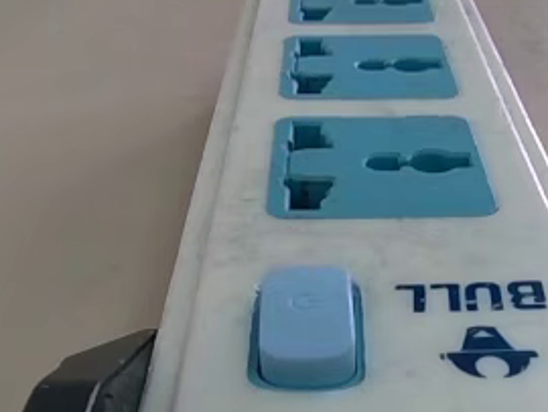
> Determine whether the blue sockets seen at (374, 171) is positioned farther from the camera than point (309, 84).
no
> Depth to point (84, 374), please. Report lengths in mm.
83
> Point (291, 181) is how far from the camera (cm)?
12.3
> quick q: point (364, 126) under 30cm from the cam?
yes
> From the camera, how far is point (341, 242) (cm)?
10.7
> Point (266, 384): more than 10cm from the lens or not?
no
